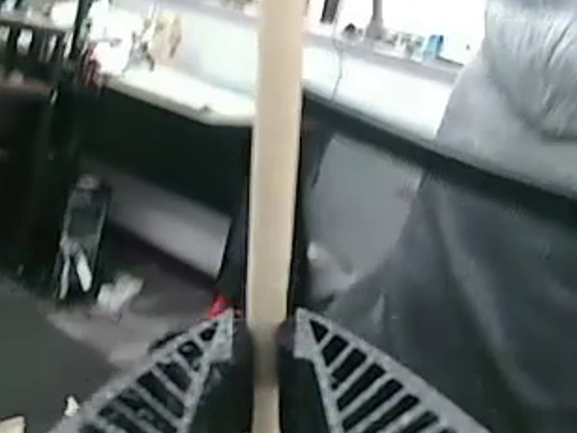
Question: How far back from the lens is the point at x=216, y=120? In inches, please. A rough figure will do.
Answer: 85 inches

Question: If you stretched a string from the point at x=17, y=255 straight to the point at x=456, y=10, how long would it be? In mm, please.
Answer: 1477 millimetres

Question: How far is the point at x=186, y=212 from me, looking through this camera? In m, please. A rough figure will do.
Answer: 2.35 metres

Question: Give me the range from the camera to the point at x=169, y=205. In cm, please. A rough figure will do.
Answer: 237 centimetres

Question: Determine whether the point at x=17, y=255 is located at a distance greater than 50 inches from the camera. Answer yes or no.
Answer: yes

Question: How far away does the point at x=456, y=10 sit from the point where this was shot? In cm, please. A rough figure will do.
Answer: 261 centimetres

